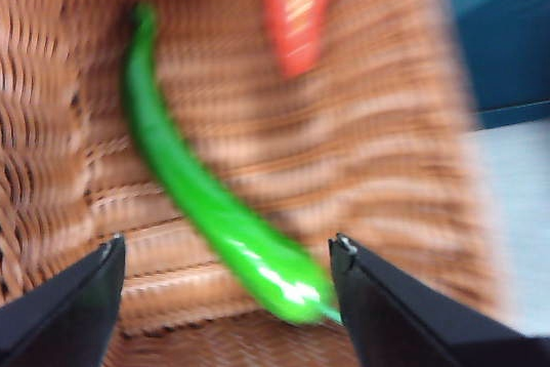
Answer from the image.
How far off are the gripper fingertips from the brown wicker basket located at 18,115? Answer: Distance is 10.3 cm.
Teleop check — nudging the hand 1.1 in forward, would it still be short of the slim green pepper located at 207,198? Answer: Yes.
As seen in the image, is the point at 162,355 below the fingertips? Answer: Yes.
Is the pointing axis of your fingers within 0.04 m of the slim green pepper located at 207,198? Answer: Yes.
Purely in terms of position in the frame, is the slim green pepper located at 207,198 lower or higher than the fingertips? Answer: In the frame, the slim green pepper located at 207,198 appears higher than the fingertips.
